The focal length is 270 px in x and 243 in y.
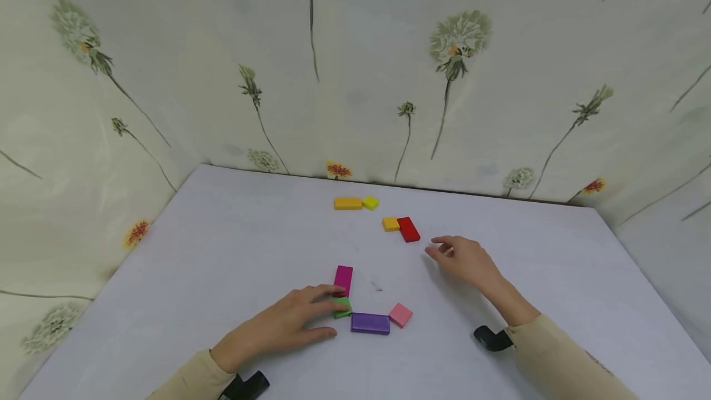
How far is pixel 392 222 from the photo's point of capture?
59.1 centimetres

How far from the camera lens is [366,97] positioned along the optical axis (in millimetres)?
505

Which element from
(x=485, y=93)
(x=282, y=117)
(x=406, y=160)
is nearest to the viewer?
(x=485, y=93)

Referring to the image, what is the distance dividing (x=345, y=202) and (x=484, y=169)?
0.314 meters

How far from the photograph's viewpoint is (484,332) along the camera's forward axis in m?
0.424

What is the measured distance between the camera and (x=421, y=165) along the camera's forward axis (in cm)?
61.5

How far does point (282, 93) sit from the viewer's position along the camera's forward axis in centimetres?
51.1

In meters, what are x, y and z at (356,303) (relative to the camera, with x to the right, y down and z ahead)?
(0.025, 0.194, 0.467)

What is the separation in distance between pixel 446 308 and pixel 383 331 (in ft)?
0.387

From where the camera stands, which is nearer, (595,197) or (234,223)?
(234,223)

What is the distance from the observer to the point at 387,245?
22.43 inches

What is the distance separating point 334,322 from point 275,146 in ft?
1.354

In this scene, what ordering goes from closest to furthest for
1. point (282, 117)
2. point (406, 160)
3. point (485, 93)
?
point (485, 93) < point (282, 117) < point (406, 160)

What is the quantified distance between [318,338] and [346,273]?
133mm

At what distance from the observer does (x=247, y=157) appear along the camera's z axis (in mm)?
665

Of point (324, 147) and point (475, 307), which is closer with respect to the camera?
point (475, 307)

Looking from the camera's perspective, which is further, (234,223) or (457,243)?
(234,223)

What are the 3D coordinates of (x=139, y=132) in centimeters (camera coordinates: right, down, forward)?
(-37.0, -13.8, 50.4)

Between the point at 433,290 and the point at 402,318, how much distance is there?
0.273ft

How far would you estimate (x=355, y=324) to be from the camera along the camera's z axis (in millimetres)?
446

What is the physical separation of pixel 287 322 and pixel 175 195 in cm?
43.5

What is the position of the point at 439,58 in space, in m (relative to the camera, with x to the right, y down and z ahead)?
(0.156, -0.252, 0.439)

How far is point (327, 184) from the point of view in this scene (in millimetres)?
677
